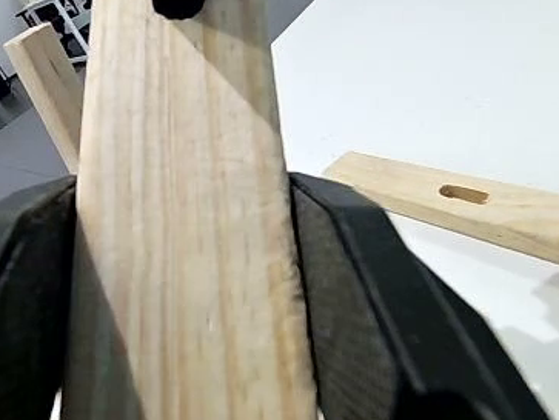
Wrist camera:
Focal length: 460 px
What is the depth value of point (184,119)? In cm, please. Somewhere near 9.2 centimeters.
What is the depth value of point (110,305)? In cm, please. Somewhere near 7.7 centimeters.
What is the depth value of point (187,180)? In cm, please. Somewhere near 8.7 centimeters.
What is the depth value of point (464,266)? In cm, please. Somewhere near 28.4 centimeters.
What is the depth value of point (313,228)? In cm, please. Somewhere near 8.3 centimeters.
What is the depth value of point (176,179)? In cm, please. Somewhere near 8.7 centimeters.
